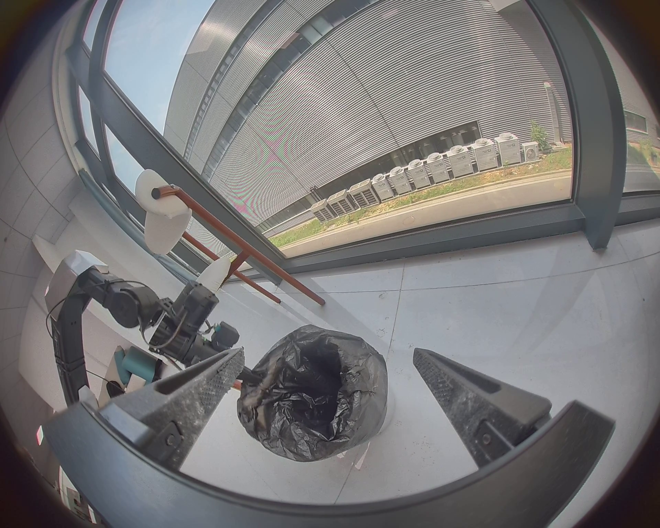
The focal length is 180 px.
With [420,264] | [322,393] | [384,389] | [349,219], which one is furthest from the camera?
[349,219]

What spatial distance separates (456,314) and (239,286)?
1706 mm

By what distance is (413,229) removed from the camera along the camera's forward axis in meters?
0.605

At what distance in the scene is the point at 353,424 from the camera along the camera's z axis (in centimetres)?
19.3

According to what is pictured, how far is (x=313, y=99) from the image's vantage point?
1.252 feet

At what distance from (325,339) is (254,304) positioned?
0.994 metres

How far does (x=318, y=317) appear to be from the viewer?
0.708m

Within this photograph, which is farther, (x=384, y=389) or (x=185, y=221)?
(x=185, y=221)

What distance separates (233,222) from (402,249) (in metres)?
0.866

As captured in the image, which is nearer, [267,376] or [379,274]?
[267,376]

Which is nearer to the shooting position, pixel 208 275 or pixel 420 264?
pixel 208 275

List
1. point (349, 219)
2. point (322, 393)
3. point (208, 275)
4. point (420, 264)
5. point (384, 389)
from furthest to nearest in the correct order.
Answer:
point (349, 219), point (420, 264), point (208, 275), point (322, 393), point (384, 389)

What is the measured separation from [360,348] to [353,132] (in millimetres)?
522

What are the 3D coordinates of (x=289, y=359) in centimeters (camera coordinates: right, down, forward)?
(-7.8, 18.7, 32.5)

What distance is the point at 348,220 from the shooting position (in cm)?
69.4

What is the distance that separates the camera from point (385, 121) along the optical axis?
368mm

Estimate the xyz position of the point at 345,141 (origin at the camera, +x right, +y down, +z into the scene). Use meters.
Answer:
(0.048, -0.351, 0.448)

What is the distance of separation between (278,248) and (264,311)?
0.389m

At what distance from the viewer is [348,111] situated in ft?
1.233

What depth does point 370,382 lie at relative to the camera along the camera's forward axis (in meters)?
0.238

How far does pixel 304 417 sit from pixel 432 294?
453mm

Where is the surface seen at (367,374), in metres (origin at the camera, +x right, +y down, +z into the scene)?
(0.059, 0.168, 0.247)

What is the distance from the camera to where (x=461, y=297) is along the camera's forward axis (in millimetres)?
414
